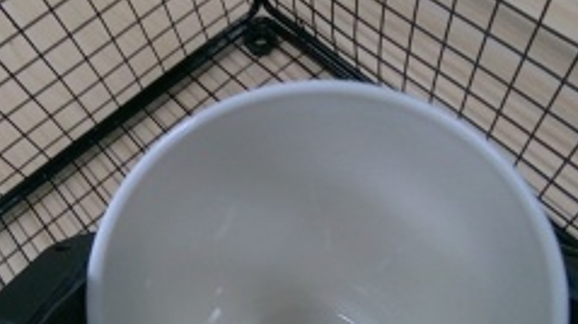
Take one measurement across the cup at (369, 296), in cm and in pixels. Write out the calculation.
Actual size ≈ 6.3 cm
Opposite edges: (88, 296), (567, 296)
Size in pixels = 567 - 88 = 479 px
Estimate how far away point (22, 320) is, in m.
0.063
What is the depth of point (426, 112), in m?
0.076
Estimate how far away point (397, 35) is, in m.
0.227
